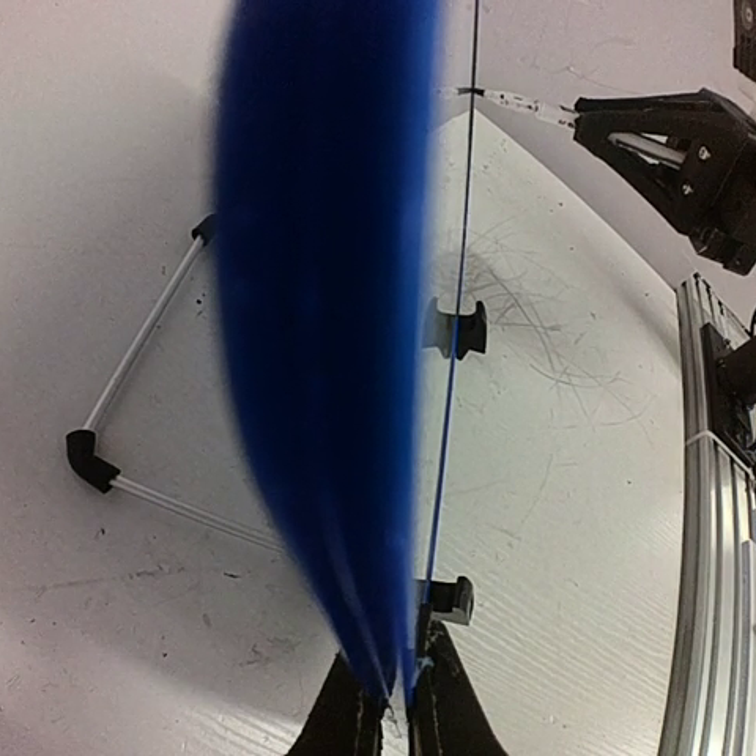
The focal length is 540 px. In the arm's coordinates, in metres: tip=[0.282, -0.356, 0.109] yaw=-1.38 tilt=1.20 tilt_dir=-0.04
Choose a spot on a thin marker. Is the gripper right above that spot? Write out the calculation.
Thin marker: pixel (517, 104)
Going straight down, the gripper lands at: (250, 679)
Error right in the picture ≈ 0.047 m
Error up in the picture ≈ 0.234 m
Picture right, in the arm's axes = (cos(yaw), sin(yaw)) = (cos(-1.38), sin(-1.38)) = (0.190, -0.982)
Picture up, in the arm's axes = (-sin(yaw), cos(yaw)) = (0.982, 0.190)
Move = error right × picture right + error up × picture up = 0.047 × (0.190, -0.982) + 0.234 × (0.982, 0.190) = (0.239, -0.002) m
Target = tip + move = (0.282, -0.356) + (0.239, -0.002) = (0.521, -0.358) m
Distance to move = √(0.239² + (-0.002)²) = 0.239 m
Lined up (within 0.02 m)? 0.239 ≥ 0.02, so no
